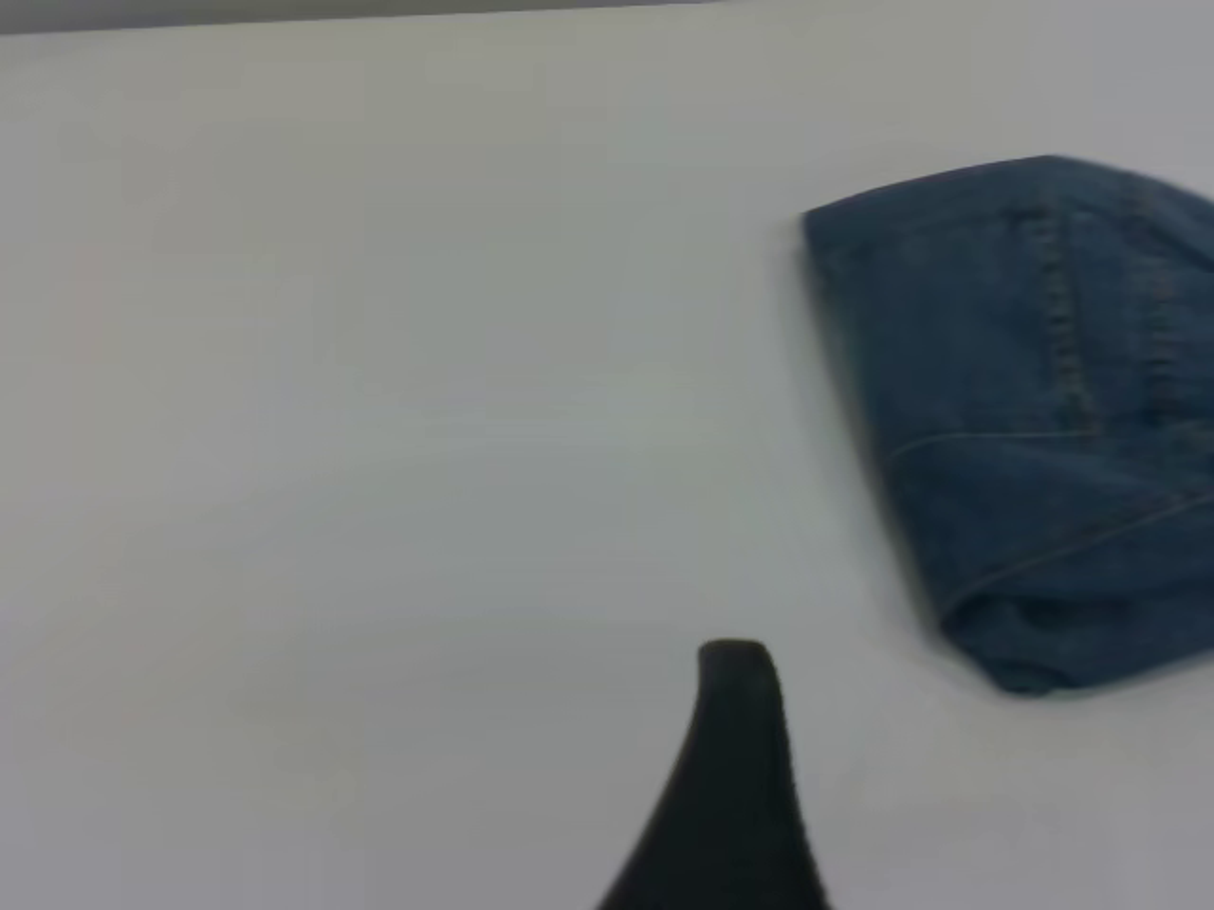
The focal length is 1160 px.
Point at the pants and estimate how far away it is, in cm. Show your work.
Pixel: (1044, 400)
Edges: (998, 164), (1085, 688)
Size in pixels = √((1085 − 998)² + (688 − 164)²) = 531 px
Actual size ≈ 25.8 cm
Depth = focal length × actual size / size in pixels = 1160 × 25.8 / 531 = 56.4 cm
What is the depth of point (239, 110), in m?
0.660
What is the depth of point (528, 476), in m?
0.555
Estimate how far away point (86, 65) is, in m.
0.669
